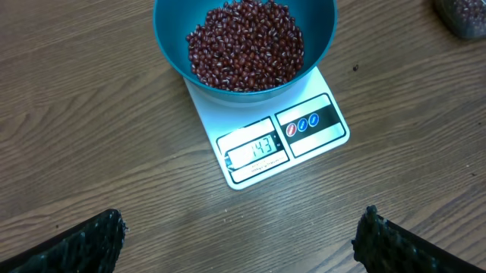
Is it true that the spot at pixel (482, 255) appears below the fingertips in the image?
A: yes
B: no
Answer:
A
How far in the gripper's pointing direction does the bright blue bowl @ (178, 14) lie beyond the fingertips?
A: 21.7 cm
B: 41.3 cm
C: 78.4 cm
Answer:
A
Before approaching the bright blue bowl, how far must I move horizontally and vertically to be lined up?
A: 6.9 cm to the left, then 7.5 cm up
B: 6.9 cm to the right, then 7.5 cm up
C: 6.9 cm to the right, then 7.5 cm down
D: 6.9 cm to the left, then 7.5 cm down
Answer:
A
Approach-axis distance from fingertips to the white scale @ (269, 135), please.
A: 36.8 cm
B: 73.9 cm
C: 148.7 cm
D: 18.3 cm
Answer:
D
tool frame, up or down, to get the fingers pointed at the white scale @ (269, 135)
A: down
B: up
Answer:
A
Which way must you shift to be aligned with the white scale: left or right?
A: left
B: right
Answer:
B
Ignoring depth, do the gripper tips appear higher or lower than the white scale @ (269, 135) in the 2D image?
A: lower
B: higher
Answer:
A
